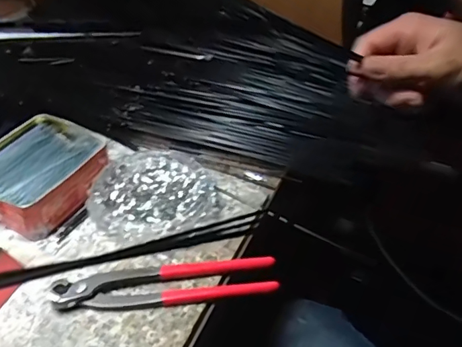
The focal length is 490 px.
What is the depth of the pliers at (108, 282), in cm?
44.5
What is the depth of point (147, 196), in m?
0.498
